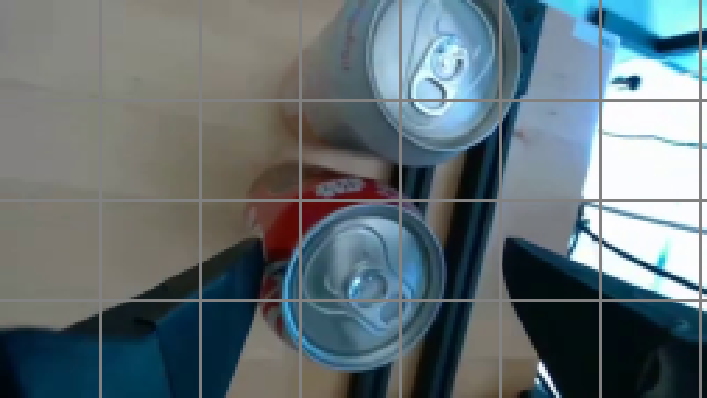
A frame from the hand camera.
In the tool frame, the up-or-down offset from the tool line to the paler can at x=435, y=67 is 2.2 inches up.
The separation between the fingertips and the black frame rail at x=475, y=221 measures 6.6 inches.
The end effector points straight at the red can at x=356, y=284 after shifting 0.4 inches to the left and 0.4 inches down.
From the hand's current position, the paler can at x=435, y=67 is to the right.
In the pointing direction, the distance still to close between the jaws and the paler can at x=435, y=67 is 1.3 inches.
